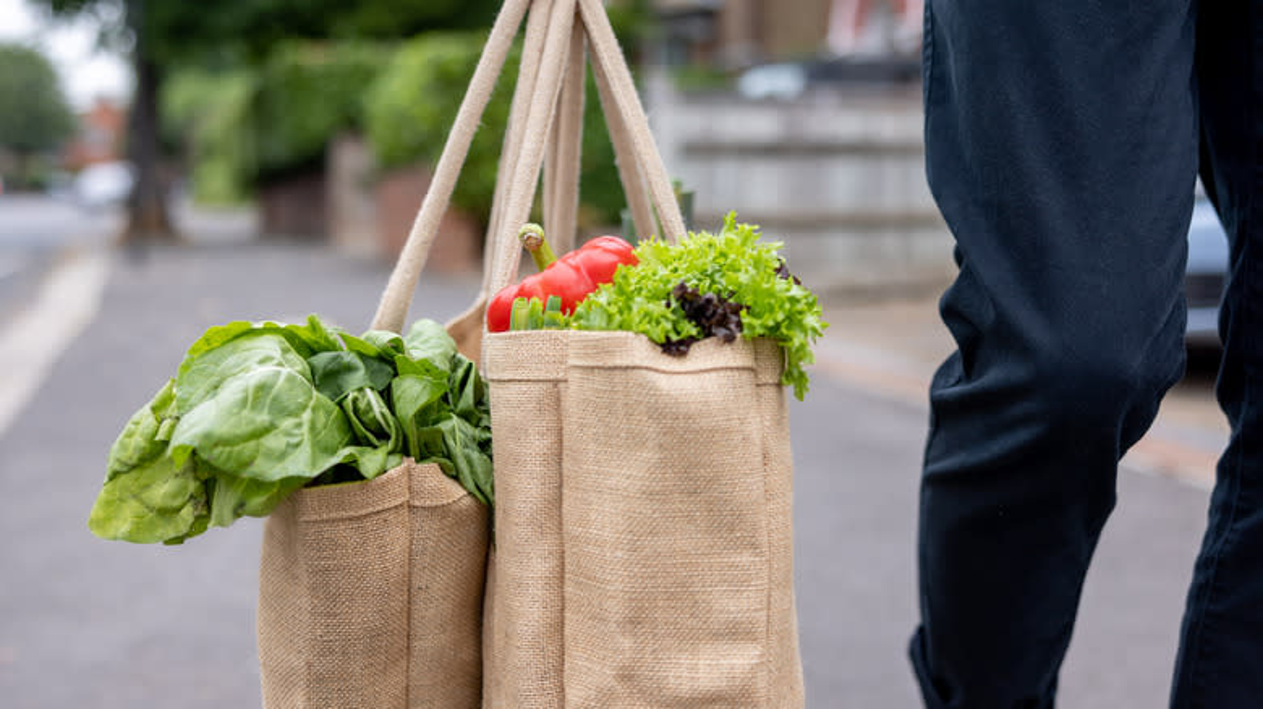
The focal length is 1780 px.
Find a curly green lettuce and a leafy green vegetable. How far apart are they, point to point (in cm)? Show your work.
Curly green lettuce: pixel (722, 279), depth ~ 109.5 cm
Leafy green vegetable: pixel (290, 426), depth ~ 109.0 cm
Difference across the image ~ 28.1 cm
Depth difference = 109.5 - 109.0 = 0.5 cm
Straight-line distance = sqrt(difference across the image**2 + depth difference**2) = sqrt(28.1**2 + 0.5**2) = 28.1 cm
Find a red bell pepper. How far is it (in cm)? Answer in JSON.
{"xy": [561, 274], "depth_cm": 114.5}
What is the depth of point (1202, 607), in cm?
121.1
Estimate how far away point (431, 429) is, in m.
1.141
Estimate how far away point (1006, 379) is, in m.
1.132
